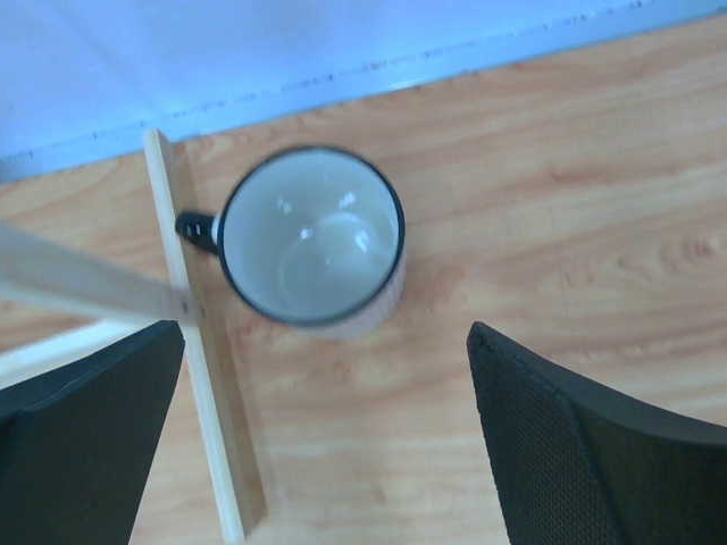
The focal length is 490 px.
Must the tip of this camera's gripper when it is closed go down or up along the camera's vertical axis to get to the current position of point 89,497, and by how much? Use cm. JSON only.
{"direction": "down", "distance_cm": 2.7}

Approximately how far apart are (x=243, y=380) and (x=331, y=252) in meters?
0.100

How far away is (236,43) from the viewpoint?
0.317 metres

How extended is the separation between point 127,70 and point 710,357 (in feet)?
1.322

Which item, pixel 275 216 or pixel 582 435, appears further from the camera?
pixel 275 216

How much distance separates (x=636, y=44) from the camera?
1.103 feet

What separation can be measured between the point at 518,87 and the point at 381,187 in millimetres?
166

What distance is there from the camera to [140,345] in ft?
0.392

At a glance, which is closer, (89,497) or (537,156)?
(89,497)

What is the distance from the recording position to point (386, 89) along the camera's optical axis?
35.9 centimetres

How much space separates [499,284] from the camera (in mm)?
309

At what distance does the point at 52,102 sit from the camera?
33.3 centimetres

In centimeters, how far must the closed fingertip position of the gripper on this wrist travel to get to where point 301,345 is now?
16.9

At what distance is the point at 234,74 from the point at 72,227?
0.165 metres

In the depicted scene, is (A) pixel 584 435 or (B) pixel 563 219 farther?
(B) pixel 563 219

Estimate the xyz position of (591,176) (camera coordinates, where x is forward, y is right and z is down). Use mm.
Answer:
(319, 145, -61)

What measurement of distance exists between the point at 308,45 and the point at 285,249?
141mm

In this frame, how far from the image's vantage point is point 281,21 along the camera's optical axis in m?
0.305

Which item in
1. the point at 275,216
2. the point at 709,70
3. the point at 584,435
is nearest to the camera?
the point at 584,435

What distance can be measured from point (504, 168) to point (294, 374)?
19.1 centimetres

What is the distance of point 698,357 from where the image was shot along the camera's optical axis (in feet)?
0.945

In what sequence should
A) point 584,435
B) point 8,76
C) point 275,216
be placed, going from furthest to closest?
point 8,76 → point 275,216 → point 584,435

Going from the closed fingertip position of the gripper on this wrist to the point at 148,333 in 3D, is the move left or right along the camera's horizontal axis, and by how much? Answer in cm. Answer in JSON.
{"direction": "left", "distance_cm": 4.4}

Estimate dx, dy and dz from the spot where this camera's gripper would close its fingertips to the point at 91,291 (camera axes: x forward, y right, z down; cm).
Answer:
(4.8, -10.0, -1.1)

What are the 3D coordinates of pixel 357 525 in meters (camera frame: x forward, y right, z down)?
(0.286, -0.004, 0.148)

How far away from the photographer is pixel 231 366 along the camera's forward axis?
31.4cm

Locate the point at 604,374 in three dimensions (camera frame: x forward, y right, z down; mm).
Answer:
(291, 140, 59)
